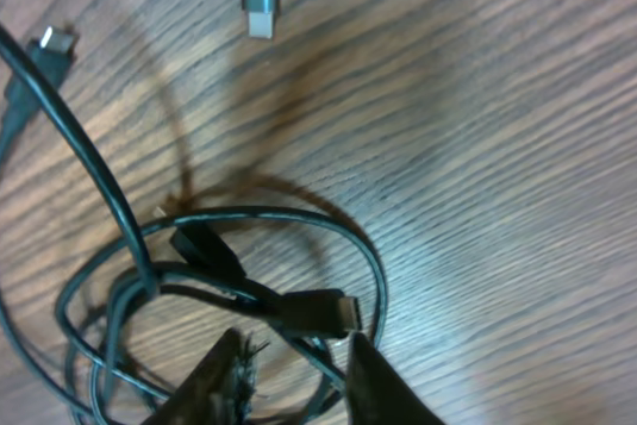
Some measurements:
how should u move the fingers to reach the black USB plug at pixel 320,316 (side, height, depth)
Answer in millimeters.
4 right / 7 up / 4 forward
